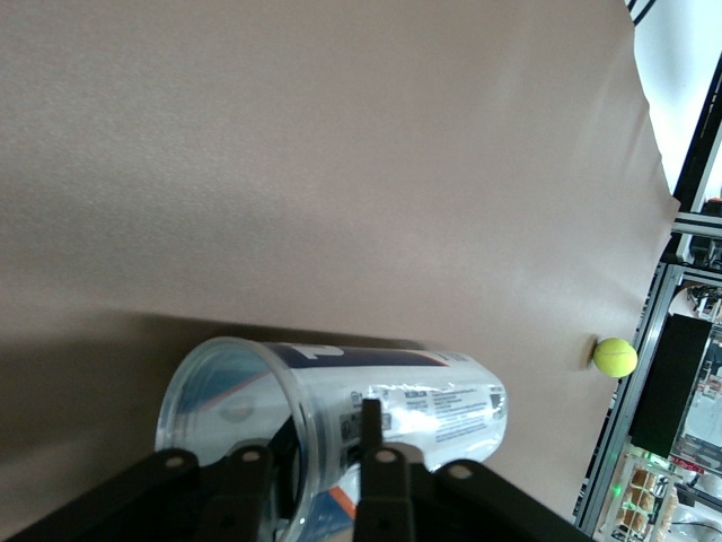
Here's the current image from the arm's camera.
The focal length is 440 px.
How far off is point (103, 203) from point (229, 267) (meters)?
Approx. 0.054 meters.
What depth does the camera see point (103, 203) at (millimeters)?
Approx. 141 millimeters.
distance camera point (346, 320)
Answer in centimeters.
Approx. 24.7 centimeters.
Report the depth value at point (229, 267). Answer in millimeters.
Approx. 182 millimeters.
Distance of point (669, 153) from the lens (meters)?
Approx. 0.836 meters.
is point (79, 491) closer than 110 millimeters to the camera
No.
